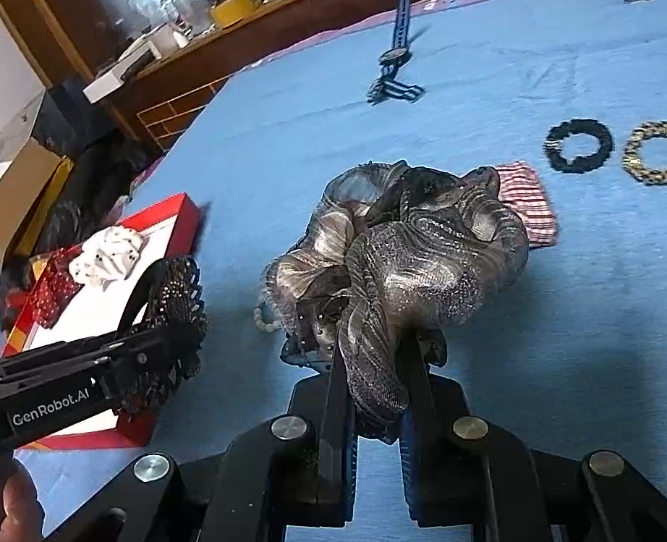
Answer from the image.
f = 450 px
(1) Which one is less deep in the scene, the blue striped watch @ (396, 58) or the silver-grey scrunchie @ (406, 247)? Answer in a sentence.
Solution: The blue striped watch @ (396, 58) and the silver-grey scrunchie @ (406, 247) differ in depth, and the closer of them is the silver-grey scrunchie.
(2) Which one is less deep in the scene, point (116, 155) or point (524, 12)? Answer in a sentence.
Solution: Point (116, 155) and point (524, 12) differ in depth, and the closer of them is point (524, 12).
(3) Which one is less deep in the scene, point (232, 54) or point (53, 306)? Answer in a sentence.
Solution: Point (232, 54) and point (53, 306) differ in depth, and the closer of them is point (53, 306).
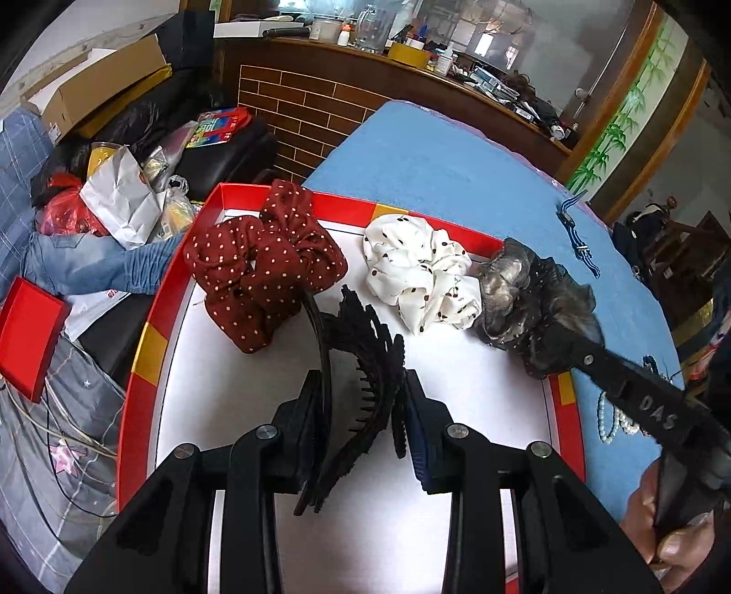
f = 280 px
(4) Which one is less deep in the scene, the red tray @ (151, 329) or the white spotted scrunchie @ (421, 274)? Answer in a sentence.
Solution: The red tray @ (151, 329) and the white spotted scrunchie @ (421, 274) differ in depth, and the closer of them is the red tray.
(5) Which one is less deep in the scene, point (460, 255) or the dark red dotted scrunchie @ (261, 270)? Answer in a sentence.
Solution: Point (460, 255) and the dark red dotted scrunchie @ (261, 270) differ in depth, and the closer of them is the dark red dotted scrunchie @ (261, 270).
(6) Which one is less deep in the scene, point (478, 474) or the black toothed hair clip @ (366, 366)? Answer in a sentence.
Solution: Point (478, 474) and the black toothed hair clip @ (366, 366) differ in depth, and the closer of them is point (478, 474).
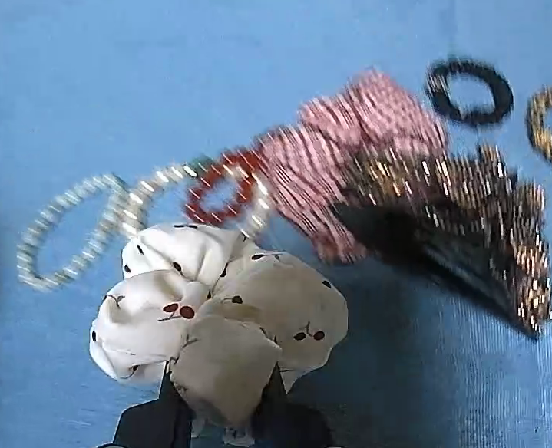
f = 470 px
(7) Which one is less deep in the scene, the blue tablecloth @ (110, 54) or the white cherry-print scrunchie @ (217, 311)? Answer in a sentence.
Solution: The blue tablecloth @ (110, 54) and the white cherry-print scrunchie @ (217, 311) differ in depth, and the closer of them is the white cherry-print scrunchie.
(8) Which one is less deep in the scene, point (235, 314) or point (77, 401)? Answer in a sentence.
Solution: Point (235, 314) and point (77, 401) differ in depth, and the closer of them is point (235, 314).
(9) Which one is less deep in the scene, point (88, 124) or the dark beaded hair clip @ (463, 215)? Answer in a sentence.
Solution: Point (88, 124) and the dark beaded hair clip @ (463, 215) differ in depth, and the closer of them is the dark beaded hair clip @ (463, 215).
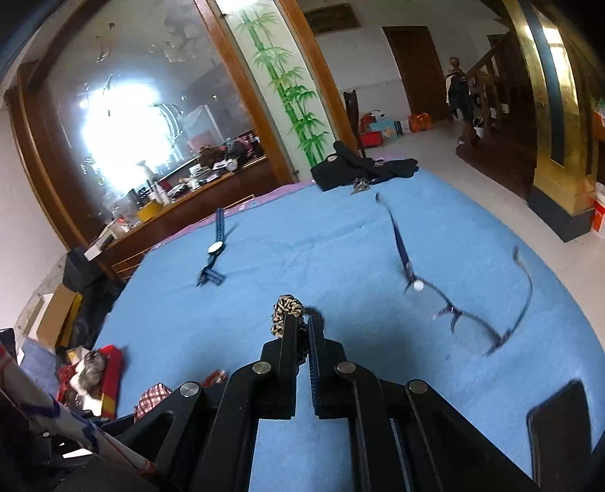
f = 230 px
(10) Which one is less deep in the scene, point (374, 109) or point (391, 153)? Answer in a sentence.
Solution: Point (374, 109) and point (391, 153) differ in depth, and the closer of them is point (391, 153).
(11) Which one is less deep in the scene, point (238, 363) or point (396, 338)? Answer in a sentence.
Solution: Point (238, 363) and point (396, 338) differ in depth, and the closer of them is point (396, 338).
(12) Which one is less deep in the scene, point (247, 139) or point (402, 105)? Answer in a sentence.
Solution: Point (247, 139) and point (402, 105) differ in depth, and the closer of them is point (247, 139).
